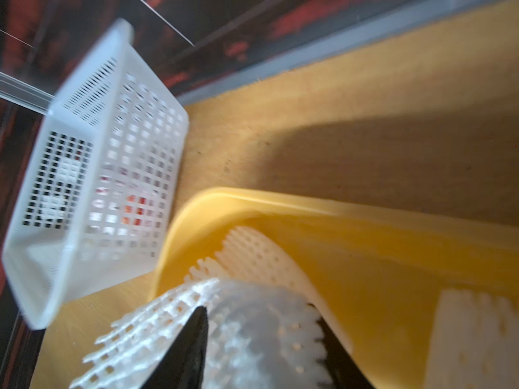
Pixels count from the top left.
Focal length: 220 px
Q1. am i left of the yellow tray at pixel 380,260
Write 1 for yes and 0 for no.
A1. 1

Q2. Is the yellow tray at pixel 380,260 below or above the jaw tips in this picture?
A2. above

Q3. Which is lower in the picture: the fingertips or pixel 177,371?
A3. pixel 177,371

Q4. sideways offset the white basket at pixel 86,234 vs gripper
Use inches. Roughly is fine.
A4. left 5

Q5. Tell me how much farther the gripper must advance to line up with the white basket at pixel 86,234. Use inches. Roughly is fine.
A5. 3

